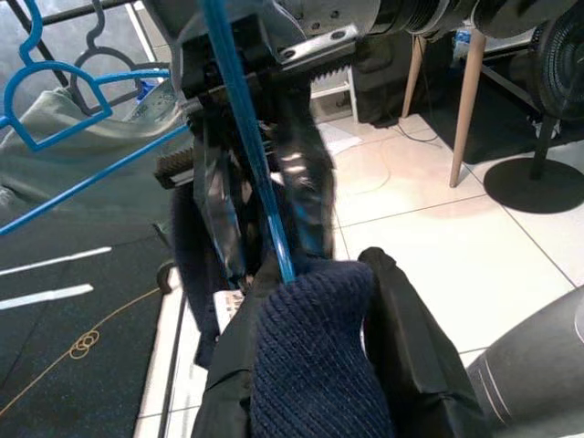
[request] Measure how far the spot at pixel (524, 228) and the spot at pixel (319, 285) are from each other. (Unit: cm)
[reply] 123.6 cm.
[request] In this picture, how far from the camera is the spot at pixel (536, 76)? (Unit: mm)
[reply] 999 mm.
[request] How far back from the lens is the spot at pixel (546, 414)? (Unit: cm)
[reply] 32.8 cm.
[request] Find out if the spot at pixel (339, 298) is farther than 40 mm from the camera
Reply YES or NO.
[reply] YES.
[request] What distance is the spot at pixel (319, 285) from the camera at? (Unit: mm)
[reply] 61 mm.
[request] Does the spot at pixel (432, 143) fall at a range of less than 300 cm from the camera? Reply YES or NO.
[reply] YES.
